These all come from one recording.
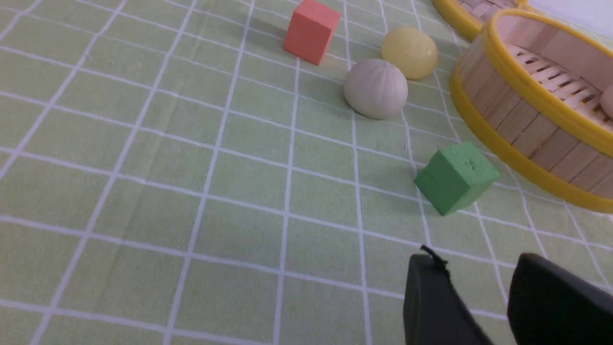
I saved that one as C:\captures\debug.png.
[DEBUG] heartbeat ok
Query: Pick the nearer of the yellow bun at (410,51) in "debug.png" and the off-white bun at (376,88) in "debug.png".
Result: The off-white bun.
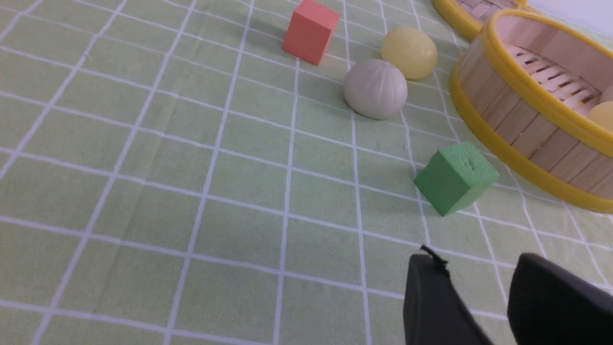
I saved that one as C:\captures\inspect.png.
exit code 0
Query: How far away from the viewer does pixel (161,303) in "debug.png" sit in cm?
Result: 19.6 cm.
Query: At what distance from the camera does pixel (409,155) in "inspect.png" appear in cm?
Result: 33.2 cm.
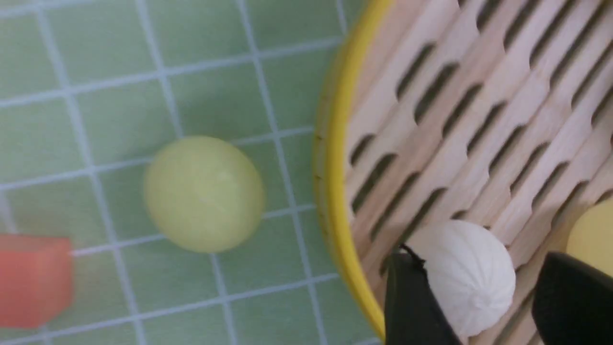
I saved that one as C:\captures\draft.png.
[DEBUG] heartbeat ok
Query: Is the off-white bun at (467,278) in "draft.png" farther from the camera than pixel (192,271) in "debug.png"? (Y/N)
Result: N.
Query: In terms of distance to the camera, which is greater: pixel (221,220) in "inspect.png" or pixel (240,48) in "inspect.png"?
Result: Pixel (240,48) in "inspect.png".
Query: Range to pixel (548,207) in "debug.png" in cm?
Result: 34.6 cm.
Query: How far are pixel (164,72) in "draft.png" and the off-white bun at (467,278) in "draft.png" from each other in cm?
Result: 17.0 cm.
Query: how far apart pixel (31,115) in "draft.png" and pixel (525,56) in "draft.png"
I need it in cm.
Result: 23.7 cm.
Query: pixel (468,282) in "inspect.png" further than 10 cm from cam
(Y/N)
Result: Y.
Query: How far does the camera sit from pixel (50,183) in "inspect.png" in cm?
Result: 21.7 cm.
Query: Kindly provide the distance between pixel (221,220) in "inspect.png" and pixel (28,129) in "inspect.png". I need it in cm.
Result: 11.5 cm.
